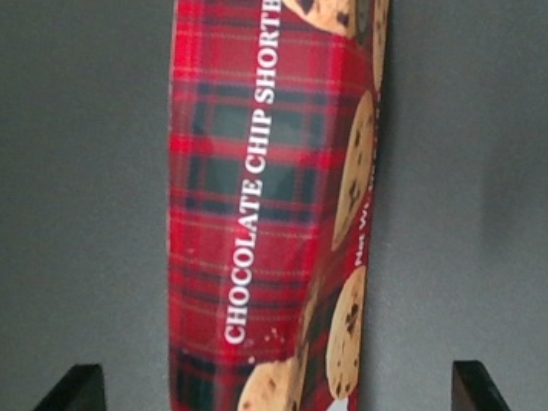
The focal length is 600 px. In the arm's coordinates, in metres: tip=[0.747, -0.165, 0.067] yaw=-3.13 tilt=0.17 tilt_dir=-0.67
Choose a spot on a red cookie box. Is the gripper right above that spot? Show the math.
Red cookie box: at (272, 213)
Where the gripper would land: (273, 364)
Error right in the image ≈ 0.007 m
Error up in the image ≈ 0.045 m
Image right, in the arm's axes = (cos(yaw), sin(yaw)) = (cos(-3.13), sin(-3.13)) = (-1.000, -0.012)
Image up, in the arm's axes = (-sin(yaw), cos(yaw)) = (0.012, -1.000)
Move = error right · image right + error up · image up = 0.007 · (-1.000, -0.012) + 0.045 · (0.012, -1.000) = (-0.006, -0.045) m
Goal = tip + move = (0.747, -0.165) + (-0.006, -0.045) = (0.741, -0.210) m
Distance to move = √((-0.006)² + (-0.045)²) = 0.045 m
Lined up (within 0.02 m)? 0.045 ≥ 0.02, so no
